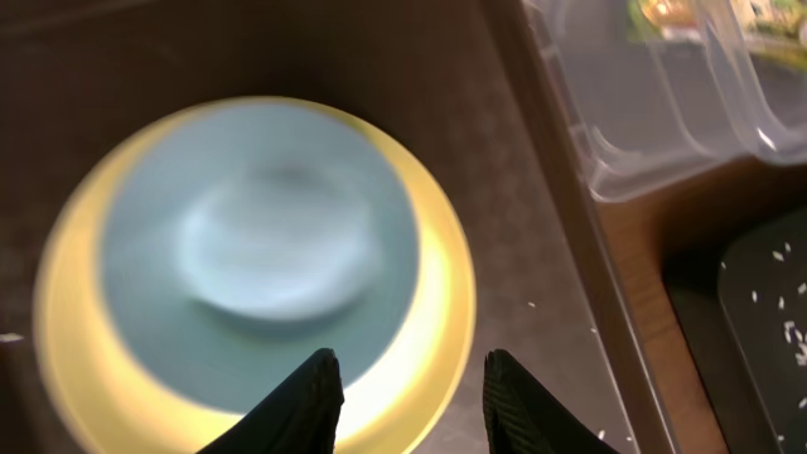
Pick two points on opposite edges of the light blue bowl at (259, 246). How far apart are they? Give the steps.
Actual span ~ 14.5 cm
Opposite edges: (105, 291), (412, 214)
Span in pixels = sqrt((412 - 105)**2 + (291 - 214)**2) = 317 px
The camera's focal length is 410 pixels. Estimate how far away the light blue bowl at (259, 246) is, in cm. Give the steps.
Depth = focal length * actual span / span in pixels = 410 * 14.5 / 317 = 18.8 cm
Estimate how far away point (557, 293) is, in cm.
22.4
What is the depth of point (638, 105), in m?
0.233
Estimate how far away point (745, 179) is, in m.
0.248
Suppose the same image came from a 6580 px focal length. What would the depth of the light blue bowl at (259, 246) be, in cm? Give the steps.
Depth = focal length * actual span / span in pixels = 6580 * 14.5 / 317 = 301.0 cm
